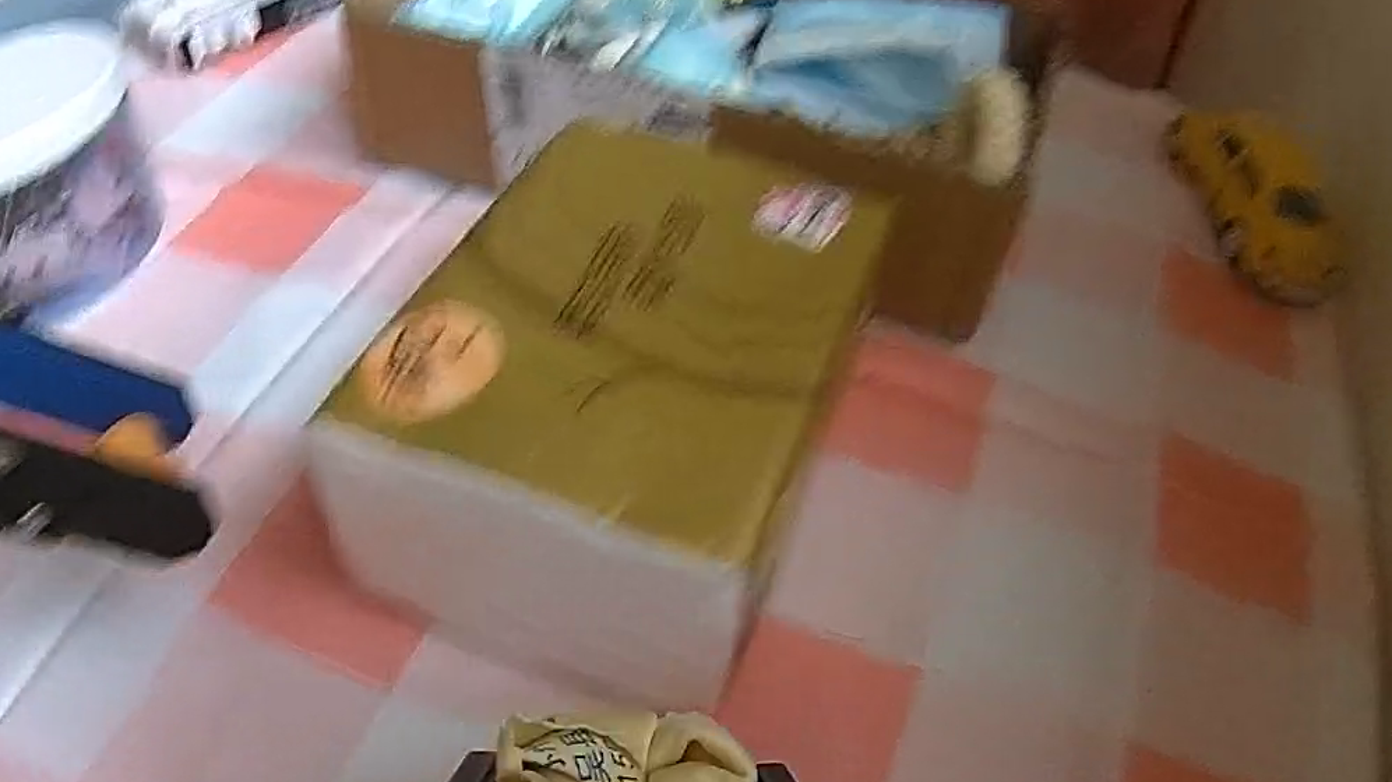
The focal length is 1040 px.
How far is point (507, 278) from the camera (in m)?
0.23
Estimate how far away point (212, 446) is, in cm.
27.7
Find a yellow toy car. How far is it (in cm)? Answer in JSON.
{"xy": [1250, 168], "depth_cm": 34.3}
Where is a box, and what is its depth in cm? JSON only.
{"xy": [560, 458], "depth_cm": 19.8}
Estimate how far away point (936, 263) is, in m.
0.29
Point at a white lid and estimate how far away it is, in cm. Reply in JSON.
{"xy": [17, 105], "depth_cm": 27.1}
